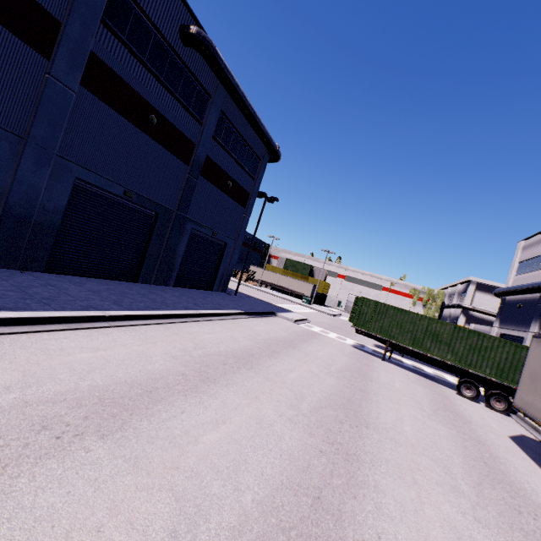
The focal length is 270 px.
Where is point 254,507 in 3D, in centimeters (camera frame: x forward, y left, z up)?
(373, 23, -327)

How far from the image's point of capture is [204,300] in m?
17.5

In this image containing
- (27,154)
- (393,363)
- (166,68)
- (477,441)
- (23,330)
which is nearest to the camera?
(23,330)

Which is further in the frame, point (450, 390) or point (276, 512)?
point (450, 390)

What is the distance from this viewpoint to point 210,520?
335cm

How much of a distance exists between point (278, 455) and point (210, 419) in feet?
4.86

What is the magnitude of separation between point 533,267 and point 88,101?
37331mm

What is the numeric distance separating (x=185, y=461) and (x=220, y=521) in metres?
1.06

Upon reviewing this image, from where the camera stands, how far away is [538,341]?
9.59 meters

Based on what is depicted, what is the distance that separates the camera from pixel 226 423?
5469 millimetres

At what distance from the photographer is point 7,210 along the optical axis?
995 cm

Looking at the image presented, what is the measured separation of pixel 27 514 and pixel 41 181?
1180cm

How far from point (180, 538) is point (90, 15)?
16119mm

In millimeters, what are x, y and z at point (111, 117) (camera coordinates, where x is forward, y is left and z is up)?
(12430, 7322, 7050)

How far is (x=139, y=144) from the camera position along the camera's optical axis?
13984mm

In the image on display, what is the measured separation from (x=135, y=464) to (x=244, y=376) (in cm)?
443

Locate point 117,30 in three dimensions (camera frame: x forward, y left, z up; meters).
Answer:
(11.79, 6.69, 10.48)

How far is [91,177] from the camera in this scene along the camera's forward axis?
12.4m

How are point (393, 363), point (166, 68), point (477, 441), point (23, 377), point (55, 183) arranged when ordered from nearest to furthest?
point (23, 377), point (477, 441), point (55, 183), point (166, 68), point (393, 363)

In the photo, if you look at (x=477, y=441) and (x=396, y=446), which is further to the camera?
(x=477, y=441)

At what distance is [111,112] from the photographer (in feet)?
40.6

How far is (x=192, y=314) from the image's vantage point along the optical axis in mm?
12820
